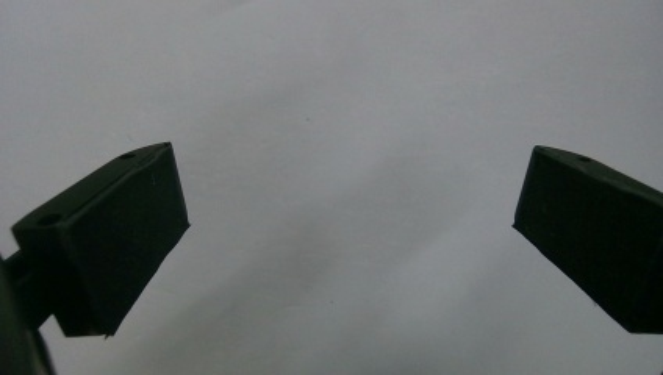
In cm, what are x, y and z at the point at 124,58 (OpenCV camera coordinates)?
(-11.2, -7.0, 18.3)

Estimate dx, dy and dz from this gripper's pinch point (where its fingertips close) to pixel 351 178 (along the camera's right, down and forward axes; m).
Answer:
(0.005, 0.000, 0.056)

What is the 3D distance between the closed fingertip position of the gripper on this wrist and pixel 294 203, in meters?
0.06

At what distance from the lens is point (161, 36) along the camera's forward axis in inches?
7.50

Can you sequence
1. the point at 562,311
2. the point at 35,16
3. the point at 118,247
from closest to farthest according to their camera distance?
1. the point at 118,247
2. the point at 562,311
3. the point at 35,16

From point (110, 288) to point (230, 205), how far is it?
0.09 meters

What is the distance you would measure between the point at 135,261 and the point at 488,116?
0.18 meters

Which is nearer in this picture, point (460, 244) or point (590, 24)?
point (460, 244)

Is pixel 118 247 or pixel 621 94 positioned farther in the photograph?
pixel 621 94

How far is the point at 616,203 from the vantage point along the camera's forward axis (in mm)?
64

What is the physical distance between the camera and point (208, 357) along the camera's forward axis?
0.13 meters

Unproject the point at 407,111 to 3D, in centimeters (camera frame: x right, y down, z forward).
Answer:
(4.0, -4.1, 18.1)

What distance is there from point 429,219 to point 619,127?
0.13 meters

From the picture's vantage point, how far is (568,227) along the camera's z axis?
7.6 centimetres

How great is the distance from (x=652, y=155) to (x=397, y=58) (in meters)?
0.15

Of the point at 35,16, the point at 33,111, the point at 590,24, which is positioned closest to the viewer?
the point at 33,111

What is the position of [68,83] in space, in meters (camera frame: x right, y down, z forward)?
(-0.136, -0.054, 0.174)

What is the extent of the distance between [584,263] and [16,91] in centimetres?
24.3

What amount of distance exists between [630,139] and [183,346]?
0.797 feet

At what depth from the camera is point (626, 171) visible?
17.5 cm

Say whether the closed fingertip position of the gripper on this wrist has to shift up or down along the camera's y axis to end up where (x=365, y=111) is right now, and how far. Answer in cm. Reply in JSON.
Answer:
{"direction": "up", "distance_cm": 3.6}

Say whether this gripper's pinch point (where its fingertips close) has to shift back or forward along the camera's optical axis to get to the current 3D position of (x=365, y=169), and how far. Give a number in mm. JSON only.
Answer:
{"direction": "forward", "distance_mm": 59}

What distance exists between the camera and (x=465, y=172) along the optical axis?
0.17 meters

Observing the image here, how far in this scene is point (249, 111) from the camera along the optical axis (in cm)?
17.5

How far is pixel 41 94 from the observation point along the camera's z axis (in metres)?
0.17

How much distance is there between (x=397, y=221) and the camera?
0.16 meters

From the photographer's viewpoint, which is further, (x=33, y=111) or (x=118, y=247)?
(x=33, y=111)
